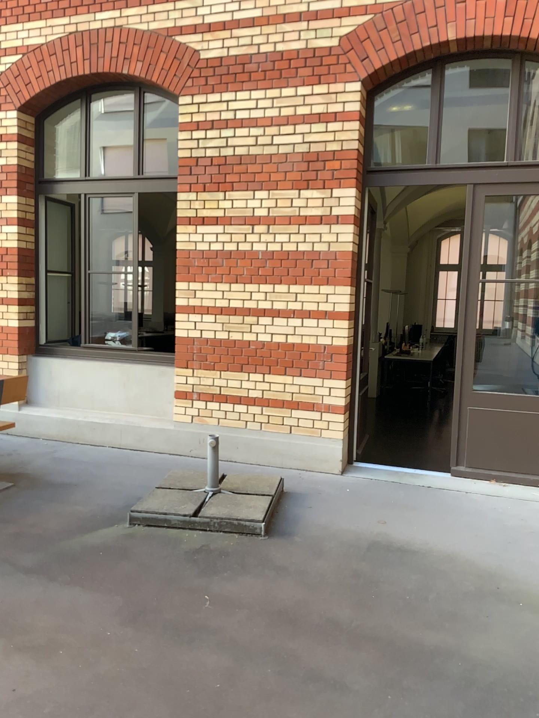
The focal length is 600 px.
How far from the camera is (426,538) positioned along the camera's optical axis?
142 inches

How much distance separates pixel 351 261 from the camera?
188 inches

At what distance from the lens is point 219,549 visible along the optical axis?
11.1 ft

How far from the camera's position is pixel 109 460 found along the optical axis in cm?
496

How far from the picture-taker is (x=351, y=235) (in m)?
4.76

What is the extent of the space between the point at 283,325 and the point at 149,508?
6.24 ft

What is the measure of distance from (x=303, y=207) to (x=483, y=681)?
141 inches

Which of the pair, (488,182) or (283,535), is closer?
(283,535)

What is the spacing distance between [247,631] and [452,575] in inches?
47.5

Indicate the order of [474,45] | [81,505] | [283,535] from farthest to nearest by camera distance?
[474,45] > [81,505] > [283,535]

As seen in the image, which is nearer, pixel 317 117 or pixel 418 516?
pixel 418 516

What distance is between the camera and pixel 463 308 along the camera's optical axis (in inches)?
190

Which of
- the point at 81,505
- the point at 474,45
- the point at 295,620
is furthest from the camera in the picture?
the point at 474,45

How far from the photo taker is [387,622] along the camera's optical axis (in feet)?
8.77

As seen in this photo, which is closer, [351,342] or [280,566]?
[280,566]

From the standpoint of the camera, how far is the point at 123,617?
2643 millimetres

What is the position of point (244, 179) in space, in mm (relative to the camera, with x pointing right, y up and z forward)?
(-221, 1485, 4992)

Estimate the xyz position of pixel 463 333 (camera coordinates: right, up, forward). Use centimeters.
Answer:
(156, 19, 483)

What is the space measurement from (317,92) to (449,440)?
9.86 feet

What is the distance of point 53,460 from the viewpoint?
15.9 feet

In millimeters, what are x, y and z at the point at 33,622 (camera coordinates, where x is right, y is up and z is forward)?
(-1024, -1149, 2578)

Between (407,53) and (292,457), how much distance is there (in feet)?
10.8

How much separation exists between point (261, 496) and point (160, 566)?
1051 mm
